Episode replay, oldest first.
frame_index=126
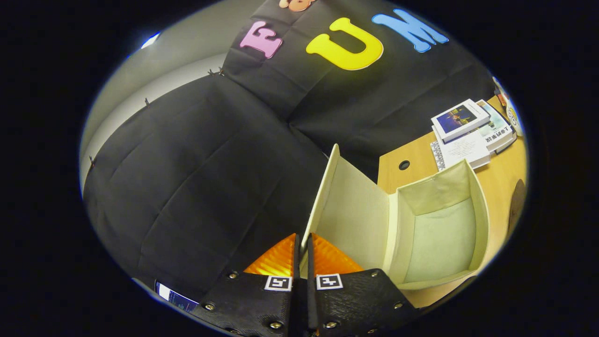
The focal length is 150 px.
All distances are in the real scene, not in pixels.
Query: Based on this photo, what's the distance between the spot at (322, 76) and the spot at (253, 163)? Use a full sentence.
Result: The spot at (322, 76) and the spot at (253, 163) are 612 millimeters apart.
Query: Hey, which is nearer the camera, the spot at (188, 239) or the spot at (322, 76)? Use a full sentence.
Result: Checking the spot at (188, 239) against the spot at (322, 76), the one with less depth is the spot at (188, 239).
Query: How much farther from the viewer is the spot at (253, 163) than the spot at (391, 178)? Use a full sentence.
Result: Compared with the spot at (391, 178), the spot at (253, 163) is farther from the lens by 107 millimeters.
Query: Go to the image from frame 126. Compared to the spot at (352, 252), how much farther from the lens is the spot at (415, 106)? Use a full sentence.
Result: The spot at (415, 106) sits deeper in the scene than the spot at (352, 252), by 334 millimeters.
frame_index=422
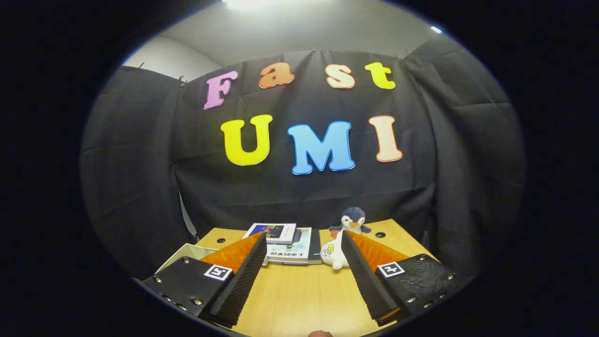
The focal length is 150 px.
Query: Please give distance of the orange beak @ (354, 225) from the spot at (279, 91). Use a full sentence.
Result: From the orange beak @ (354, 225) to the spot at (279, 91) it is 925 millimeters.
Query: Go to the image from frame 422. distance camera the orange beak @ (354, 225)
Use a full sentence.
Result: From where the picture was taken, the orange beak @ (354, 225) is about 570 millimeters away.
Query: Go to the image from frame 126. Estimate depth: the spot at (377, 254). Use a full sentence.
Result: Looking through the camera, the spot at (377, 254) is about 217 millimeters away.
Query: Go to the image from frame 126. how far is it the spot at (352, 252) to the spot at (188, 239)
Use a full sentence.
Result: Between the spot at (352, 252) and the spot at (188, 239), the distance is 575 millimeters.
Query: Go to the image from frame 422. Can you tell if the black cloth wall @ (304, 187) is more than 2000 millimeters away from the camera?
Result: No
